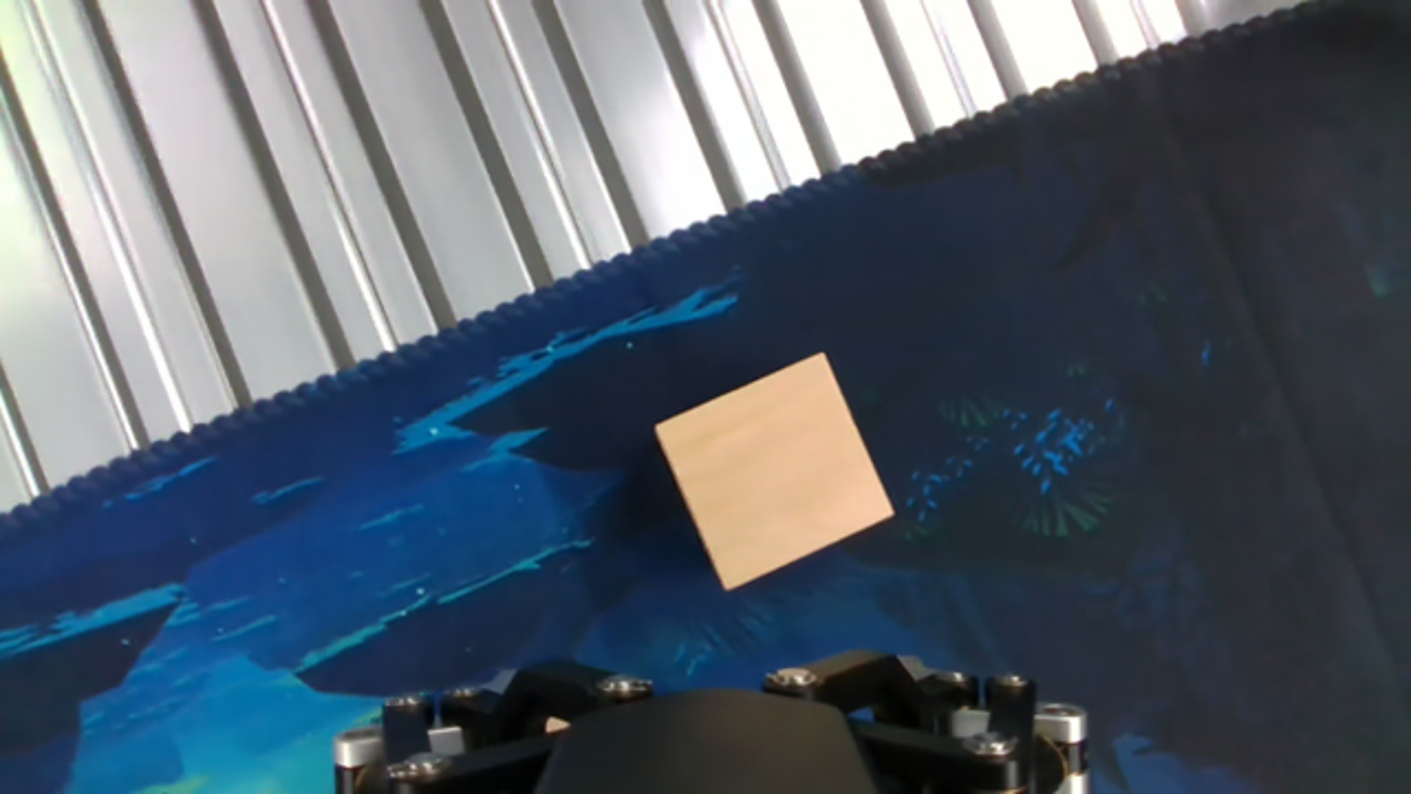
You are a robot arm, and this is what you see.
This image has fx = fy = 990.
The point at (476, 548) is zero centimetres above the tabletop.
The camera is thirty-eight centimetres above the tabletop.
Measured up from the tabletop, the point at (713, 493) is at six centimetres.
